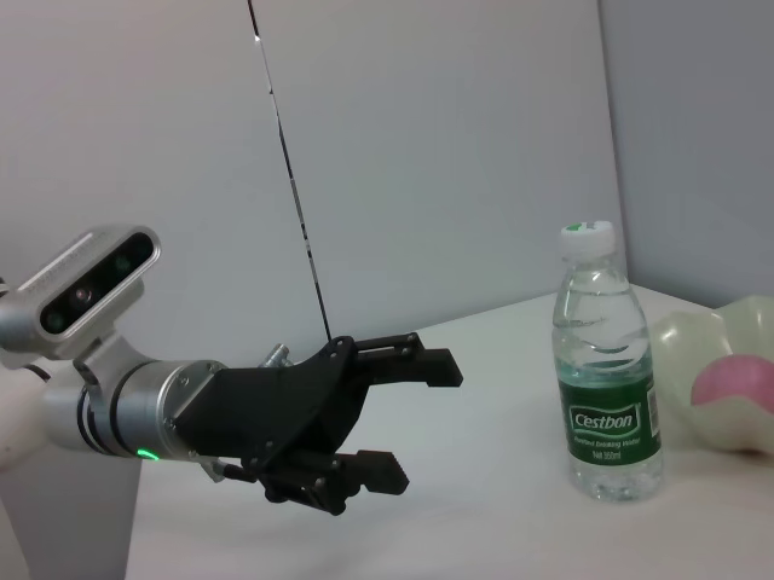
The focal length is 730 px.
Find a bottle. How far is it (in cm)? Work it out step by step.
Location: (611, 388)
Opposite edges: (587, 223), (618, 500)
Apparent size = √((618 - 587)² + (500 - 223)²) = 279 px
Actual size ≈ 17.9 cm
Depth = focal length · actual size / apparent size = 730 · 17.9 / 279 = 46.8 cm
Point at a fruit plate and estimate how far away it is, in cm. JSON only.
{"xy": [712, 337], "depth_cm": 61.6}
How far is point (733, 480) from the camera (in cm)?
47.5
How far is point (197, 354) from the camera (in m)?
0.873
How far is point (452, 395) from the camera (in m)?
0.693
